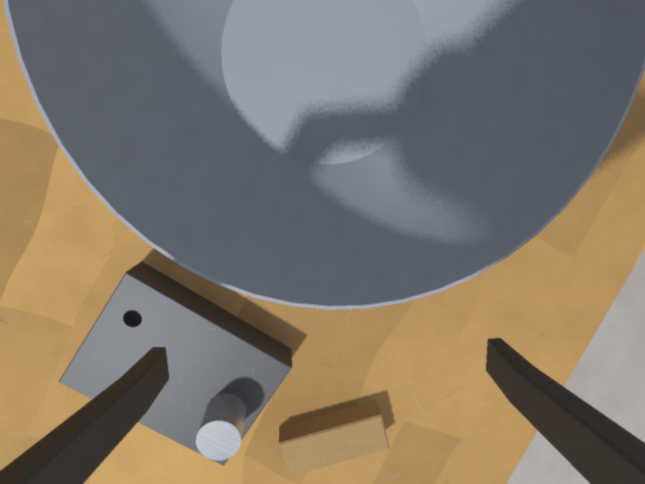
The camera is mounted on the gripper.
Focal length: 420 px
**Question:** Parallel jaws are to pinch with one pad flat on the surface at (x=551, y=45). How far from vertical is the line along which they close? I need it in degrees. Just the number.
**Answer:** 60

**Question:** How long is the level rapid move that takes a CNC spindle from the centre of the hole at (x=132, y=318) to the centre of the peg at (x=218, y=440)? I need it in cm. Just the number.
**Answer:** 6

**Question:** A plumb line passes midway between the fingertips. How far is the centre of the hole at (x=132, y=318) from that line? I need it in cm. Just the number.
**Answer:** 8

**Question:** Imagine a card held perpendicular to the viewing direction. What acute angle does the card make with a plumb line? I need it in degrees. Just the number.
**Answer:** 78

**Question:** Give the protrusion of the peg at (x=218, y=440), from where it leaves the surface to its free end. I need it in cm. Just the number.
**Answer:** 2

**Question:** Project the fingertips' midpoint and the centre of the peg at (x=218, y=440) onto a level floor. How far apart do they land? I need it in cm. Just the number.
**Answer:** 7

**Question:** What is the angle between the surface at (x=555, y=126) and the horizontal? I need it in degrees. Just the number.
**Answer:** 68

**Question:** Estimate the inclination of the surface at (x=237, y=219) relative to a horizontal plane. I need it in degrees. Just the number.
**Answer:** 60

